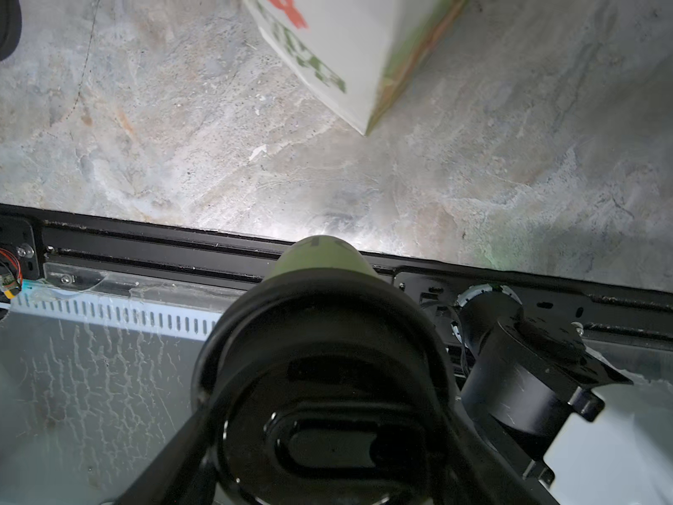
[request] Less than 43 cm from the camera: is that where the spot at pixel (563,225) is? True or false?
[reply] true
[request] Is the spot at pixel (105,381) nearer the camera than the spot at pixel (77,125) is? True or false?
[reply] false
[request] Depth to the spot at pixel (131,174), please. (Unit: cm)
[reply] 29.6 cm
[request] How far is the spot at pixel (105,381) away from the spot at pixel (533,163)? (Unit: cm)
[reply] 55.4 cm
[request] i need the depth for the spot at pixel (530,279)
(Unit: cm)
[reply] 30.6 cm
